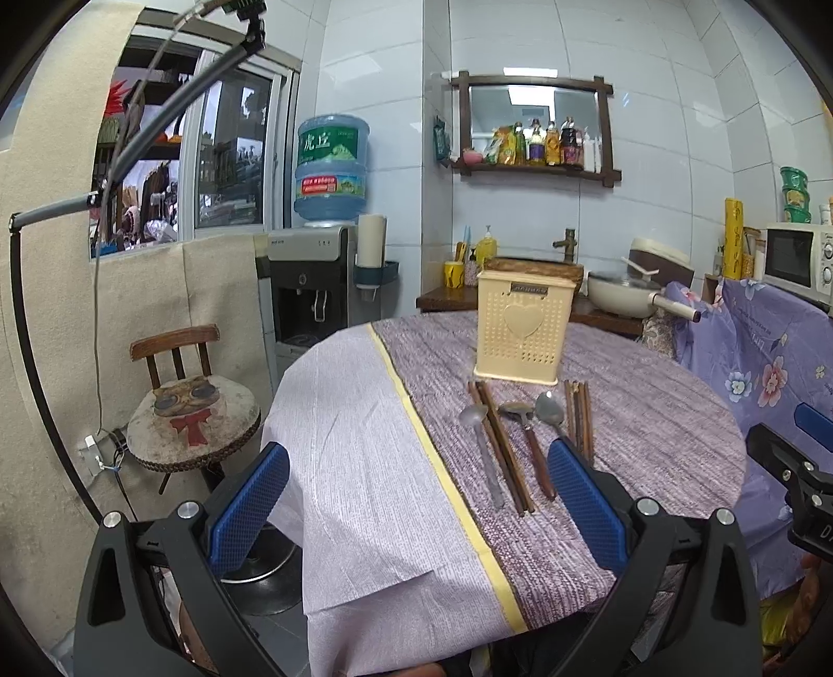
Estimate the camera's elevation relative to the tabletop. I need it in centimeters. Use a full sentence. The camera is 20.1 centimetres above the tabletop.
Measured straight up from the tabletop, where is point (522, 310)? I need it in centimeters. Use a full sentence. Point (522, 310) is 10.8 centimetres above the tabletop.
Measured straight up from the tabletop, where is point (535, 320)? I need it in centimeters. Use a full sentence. Measured up from the tabletop, point (535, 320) is at 9.6 centimetres.
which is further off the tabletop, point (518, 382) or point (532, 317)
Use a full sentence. Of point (518, 382) and point (532, 317), point (532, 317) is higher.
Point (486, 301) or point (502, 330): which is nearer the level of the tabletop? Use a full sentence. Of point (486, 301) and point (502, 330), point (502, 330) is lower.
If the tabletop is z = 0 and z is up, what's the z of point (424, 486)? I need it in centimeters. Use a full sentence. Point (424, 486) is 0.0 centimetres above the tabletop.
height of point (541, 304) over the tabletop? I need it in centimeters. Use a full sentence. Point (541, 304) is 12.0 centimetres above the tabletop.
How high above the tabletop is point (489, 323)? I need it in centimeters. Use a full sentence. Relative to the tabletop, the height of point (489, 323) is 8.3 centimetres.
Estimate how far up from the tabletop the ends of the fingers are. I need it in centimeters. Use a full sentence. The tool tip's height over the tabletop is 12.4 centimetres.
